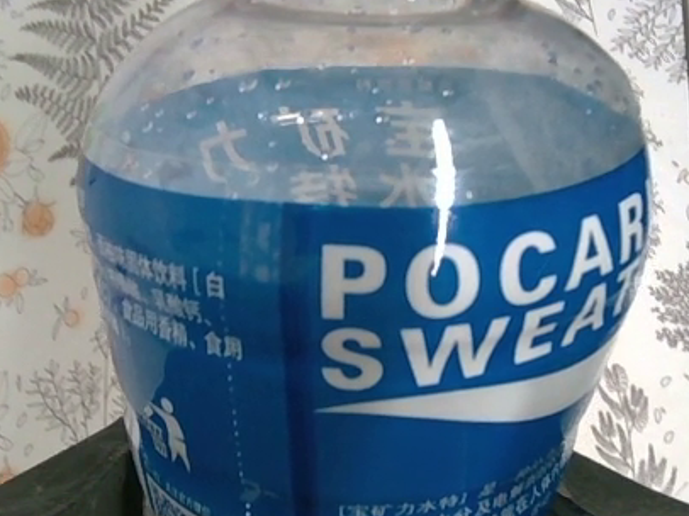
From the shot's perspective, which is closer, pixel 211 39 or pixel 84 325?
pixel 211 39

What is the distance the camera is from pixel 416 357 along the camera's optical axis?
5.3 cm

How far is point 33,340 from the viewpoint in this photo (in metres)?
0.335

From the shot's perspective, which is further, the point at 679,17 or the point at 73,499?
the point at 679,17

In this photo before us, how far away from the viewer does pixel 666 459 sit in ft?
0.967

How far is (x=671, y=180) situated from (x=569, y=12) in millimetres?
99

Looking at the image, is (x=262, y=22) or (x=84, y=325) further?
(x=84, y=325)

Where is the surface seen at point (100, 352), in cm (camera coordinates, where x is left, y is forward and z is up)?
(12.4, 33.0, -4.8)

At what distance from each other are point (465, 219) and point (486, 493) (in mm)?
27

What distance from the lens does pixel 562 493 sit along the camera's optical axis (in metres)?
0.081

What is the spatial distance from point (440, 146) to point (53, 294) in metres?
0.328

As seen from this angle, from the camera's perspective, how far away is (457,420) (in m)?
0.056

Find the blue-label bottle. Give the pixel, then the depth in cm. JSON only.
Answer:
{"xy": [364, 340], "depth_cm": 5.2}

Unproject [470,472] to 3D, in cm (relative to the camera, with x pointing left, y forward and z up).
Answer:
(-1.1, 5.9, -1.9)

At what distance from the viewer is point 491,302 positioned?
0.053 m

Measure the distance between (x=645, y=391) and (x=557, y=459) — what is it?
0.262 m

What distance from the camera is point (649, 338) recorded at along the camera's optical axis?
1.007ft

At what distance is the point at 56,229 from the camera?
1.140 ft
